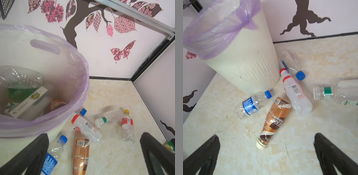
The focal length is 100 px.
fingertip plane to the cardboard box seen at (28, 103):
19.8 cm
the cardboard box seen at (28, 103) left or right of hand:
left
